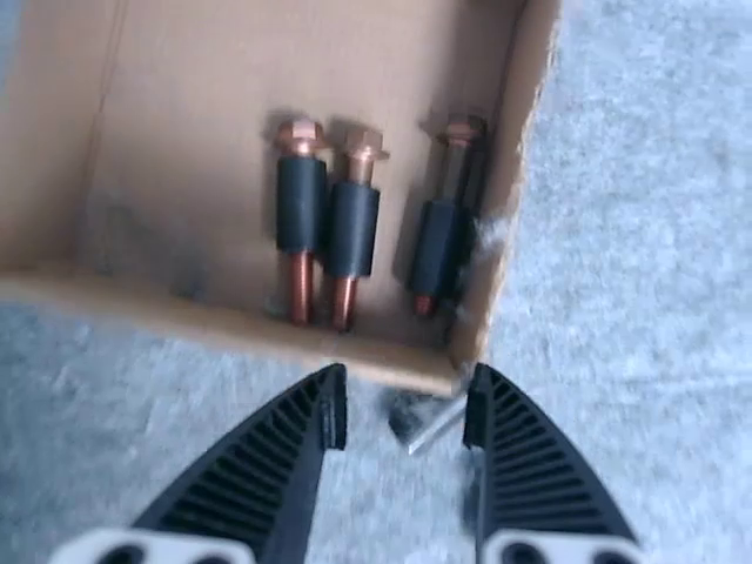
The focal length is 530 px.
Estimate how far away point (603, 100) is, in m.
0.206
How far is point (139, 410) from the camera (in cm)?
21.0
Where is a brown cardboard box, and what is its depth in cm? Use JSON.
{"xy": [142, 105], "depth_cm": 20.4}
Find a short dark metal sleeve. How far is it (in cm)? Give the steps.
Position in the image: (301, 175)
Endpoints: (301, 156), (301, 250)
Size in pixels = 250 - 156 = 94 px
Physical size ≈ 3.4 cm
Distance = focal length · physical size / size in pixels = 530 · 3.4 / 94 = 19.2 cm
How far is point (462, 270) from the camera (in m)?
0.193
